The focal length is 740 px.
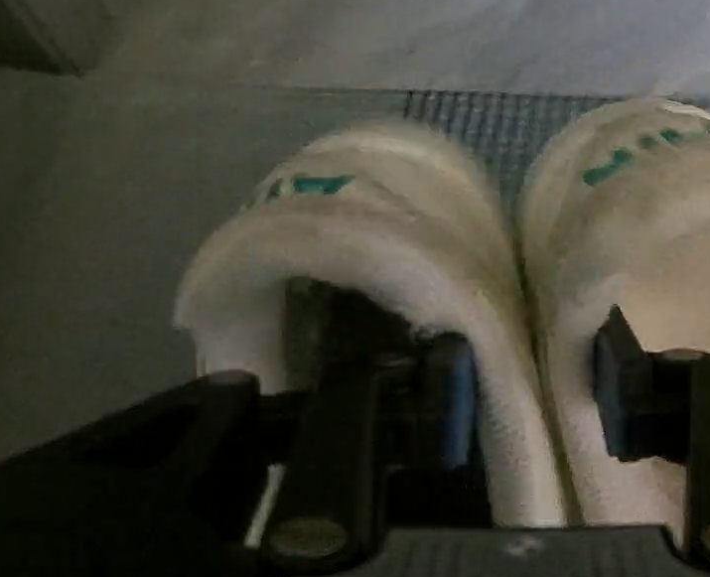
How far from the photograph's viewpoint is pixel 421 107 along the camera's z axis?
1.371 ft

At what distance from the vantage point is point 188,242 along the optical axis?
0.44 meters

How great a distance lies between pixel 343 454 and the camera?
0.08m

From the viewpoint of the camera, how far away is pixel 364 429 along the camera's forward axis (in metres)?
0.08

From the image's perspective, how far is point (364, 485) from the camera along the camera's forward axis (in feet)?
0.24

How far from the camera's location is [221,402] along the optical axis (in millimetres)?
90
